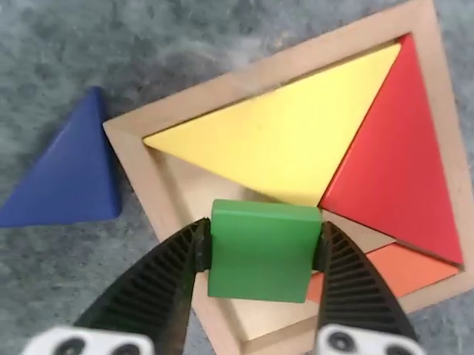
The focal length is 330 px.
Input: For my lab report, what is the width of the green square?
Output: ~3.5 cm.
